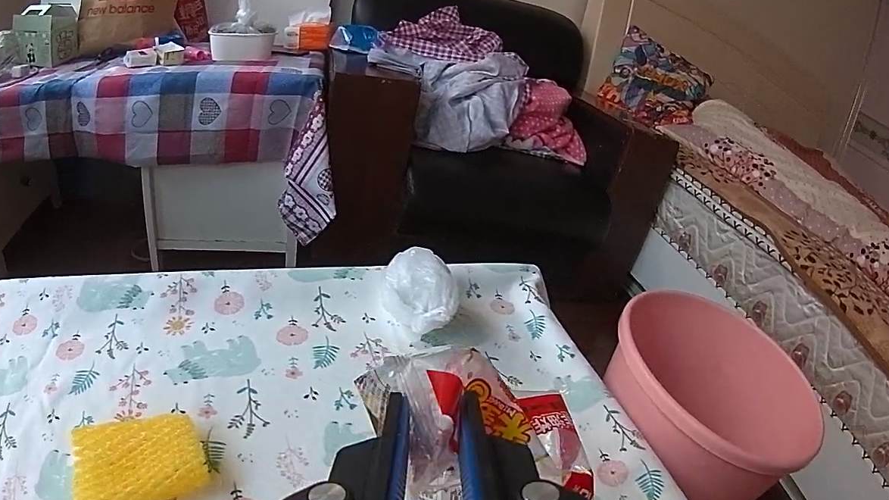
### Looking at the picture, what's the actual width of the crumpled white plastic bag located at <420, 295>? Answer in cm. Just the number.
5.9

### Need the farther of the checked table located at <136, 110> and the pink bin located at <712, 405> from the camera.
checked table

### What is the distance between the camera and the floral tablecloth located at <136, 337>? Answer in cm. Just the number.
28.9

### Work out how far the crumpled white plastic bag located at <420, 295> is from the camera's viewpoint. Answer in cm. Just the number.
34.2

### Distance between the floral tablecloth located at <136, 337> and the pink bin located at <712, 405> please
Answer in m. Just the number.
0.561

